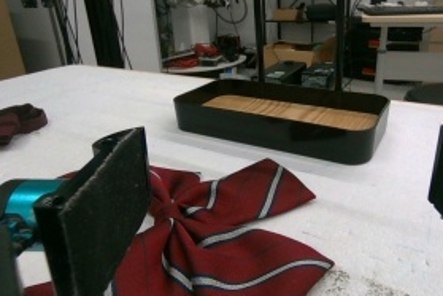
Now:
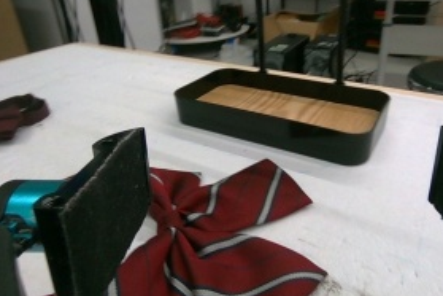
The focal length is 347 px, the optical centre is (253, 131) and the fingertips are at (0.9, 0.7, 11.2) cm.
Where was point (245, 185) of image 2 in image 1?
[246, 181]
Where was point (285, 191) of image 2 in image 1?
[287, 187]
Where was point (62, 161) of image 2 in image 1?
[59, 165]
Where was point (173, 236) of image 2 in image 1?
[172, 226]
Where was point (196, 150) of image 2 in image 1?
[195, 153]
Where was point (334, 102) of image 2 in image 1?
[333, 108]
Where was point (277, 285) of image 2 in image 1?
[281, 272]
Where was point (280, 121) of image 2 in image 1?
[282, 123]
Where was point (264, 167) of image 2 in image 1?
[265, 166]
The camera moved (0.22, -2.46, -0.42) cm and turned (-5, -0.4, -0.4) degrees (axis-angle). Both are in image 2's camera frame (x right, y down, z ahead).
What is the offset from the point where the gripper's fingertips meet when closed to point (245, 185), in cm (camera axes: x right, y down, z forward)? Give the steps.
Same point in image 1: (246, 181)
Lens distortion: small
Without the rotation = (246, 181) rotated by (5, 0.4, 0.4) degrees = (248, 150)
Shift in y = 150 - 185 = -35 px
Pixels from centre = 150 - 131 = 19 px
Depth = (focal length · move down - pixels from centre · move ahead) / shift = (347 · (-2.46) - 19 · (-0.42)) / (-35) = (-853.62 - (-7.98)) / (-35) = -845.64 / (-35) = 24.2 cm
Right of the camera = (x - centre x) · depth / focal length = (245 - 253) · 24.2 / 347 = -0.6 cm
Down from the camera = (y - centre y) · depth / focal length = (185 - 131) · 24.2 / 347 = 3.8 cm
From the fingertips = (right, down, depth) - fingertips = (-0.6, 3.8, 24.2) - (0.9, 0.7, 11.2) = (-1.5, 3.1, 13.0) cm
Would closing now pinch that exact spot? no
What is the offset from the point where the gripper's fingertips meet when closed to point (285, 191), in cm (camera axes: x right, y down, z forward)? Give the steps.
Same point in image 1: (287, 187)
Lens distortion: small
Without the rotation = (287, 187) rotated by (5, 0.4, 0.4) degrees = (289, 157)
Shift in y = 157 - 191 = -34 px
Pixels from centre = 157 - 131 = 26 px
Depth = (focal length · move down - pixels from centre · move ahead) / shift = (347 · (-2.46) - 26 · (-0.42)) / (-34) = (-853.62 - (-10.92)) / (-34) = -842.7 / (-34) = 24.8 cm
Right of the camera = (x - centre x) · depth / focal length = (285 - 253) · 24.8 / 347 = 2.3 cm
Down from the camera = (y - centre y) · depth / focal length = (191 - 131) · 24.8 / 347 = 4.3 cm
From the fingertips = (right, down, depth) - fingertips = (2.3, 4.3, 24.8) - (0.9, 0.7, 11.2) = (1.4, 3.6, 13.6) cm
Would closing now pinch that exact spot? no
